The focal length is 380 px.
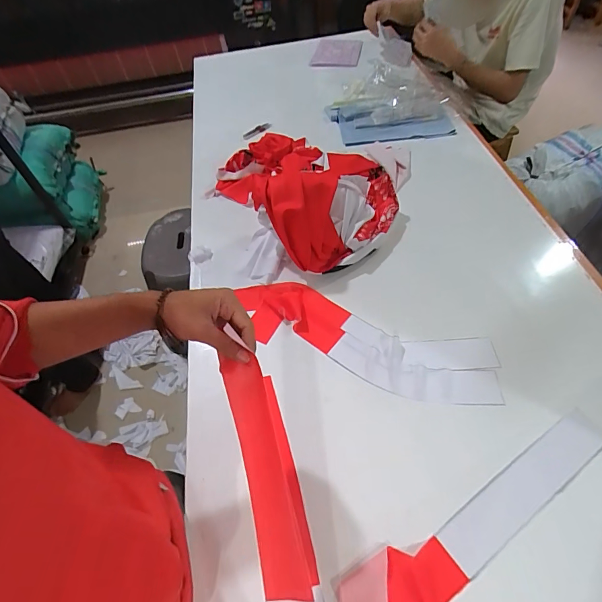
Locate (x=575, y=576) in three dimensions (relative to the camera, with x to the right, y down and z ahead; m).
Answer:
(0.344, 0.344, 0.471)

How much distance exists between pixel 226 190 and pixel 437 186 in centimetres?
51.4

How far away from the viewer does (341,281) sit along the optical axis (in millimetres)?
756

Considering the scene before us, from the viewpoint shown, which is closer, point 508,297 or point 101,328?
point 101,328

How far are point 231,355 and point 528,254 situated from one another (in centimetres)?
65.0

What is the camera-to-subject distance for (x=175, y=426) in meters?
1.436

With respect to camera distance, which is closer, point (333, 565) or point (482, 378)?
point (333, 565)

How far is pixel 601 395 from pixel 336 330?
1.395 feet

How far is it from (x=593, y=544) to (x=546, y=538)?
62 millimetres

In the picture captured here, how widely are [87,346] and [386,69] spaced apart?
3.455ft

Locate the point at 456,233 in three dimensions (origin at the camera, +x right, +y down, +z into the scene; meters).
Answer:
(0.333, -0.145, 0.806)

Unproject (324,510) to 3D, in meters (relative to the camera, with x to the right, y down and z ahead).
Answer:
(0.033, 0.294, 0.528)

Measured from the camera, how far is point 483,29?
1116 millimetres

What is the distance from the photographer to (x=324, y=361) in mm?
661

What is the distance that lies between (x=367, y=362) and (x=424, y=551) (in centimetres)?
27.6

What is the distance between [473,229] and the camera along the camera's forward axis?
80.5 centimetres

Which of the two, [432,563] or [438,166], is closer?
[432,563]

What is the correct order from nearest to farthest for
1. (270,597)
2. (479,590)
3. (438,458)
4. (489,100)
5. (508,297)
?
(270,597)
(479,590)
(438,458)
(508,297)
(489,100)

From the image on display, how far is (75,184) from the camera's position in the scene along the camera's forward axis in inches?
83.43

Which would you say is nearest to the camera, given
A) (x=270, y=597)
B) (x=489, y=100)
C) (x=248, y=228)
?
(x=270, y=597)

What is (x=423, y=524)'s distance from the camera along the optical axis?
1.659ft

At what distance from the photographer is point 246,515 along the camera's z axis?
0.525 metres

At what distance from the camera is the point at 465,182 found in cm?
86.8
